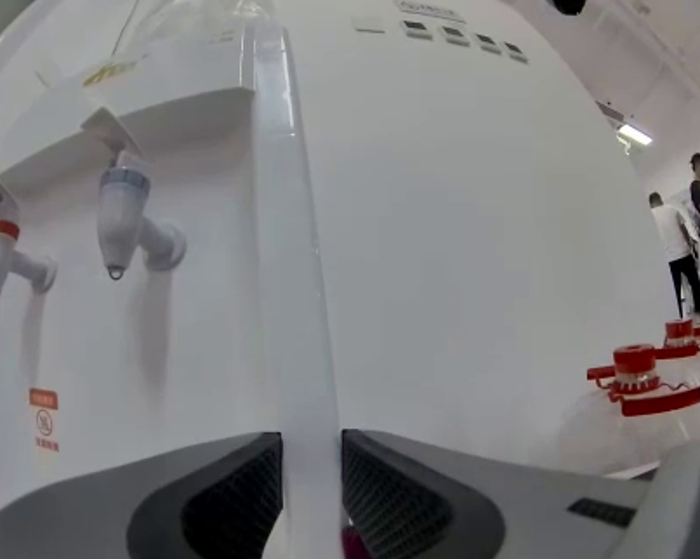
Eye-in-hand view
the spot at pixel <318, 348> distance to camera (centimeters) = 11.0
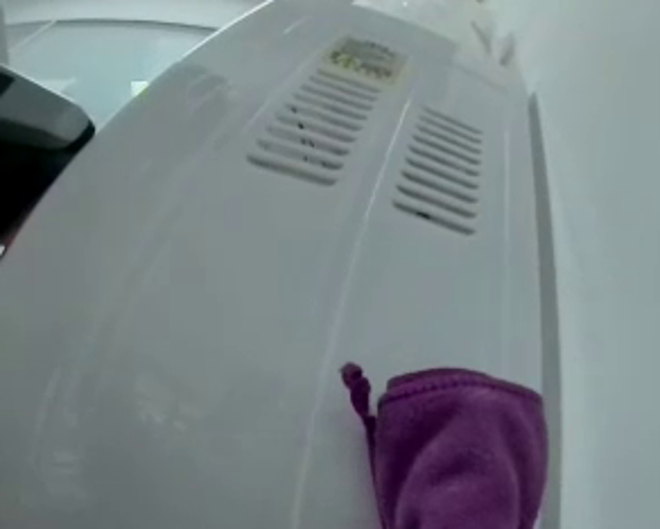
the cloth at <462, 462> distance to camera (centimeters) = 8.5
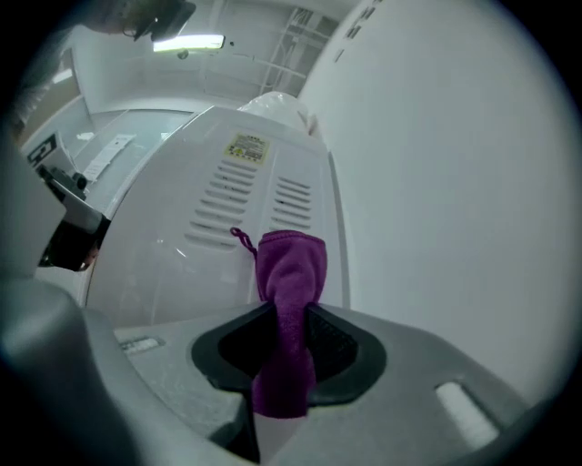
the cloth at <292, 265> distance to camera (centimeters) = 10.7
